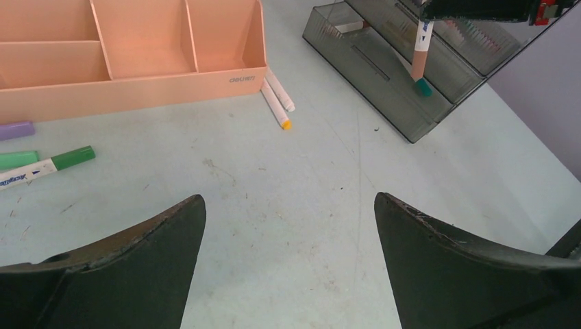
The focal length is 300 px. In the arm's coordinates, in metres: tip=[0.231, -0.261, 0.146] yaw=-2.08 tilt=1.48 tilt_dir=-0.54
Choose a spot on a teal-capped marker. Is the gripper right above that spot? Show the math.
Teal-capped marker: pixel (18, 159)
Where the gripper would land: (238, 270)
Offset right in the picture: about -0.189 m
Offset up in the picture: about 0.070 m
Picture right, in the arm's axes = (cos(yaw), sin(yaw)) = (cos(-2.08), sin(-2.08)) = (-0.487, -0.873)
Picture up, in the arm's axes = (-sin(yaw), cos(yaw)) = (0.873, -0.487)
Move = offset right * picture right + offset up * picture up = -0.189 * (-0.487, -0.873) + 0.070 * (0.873, -0.487) = (0.153, 0.131) m
Target = tip + move = (0.231, -0.261) + (0.153, 0.131) = (0.384, -0.130) m
Distance to move = sqrt(0.153^2 + 0.131^2) = 0.201 m
Lined up (within 0.02 m)? 0.201 >= 0.02, so no
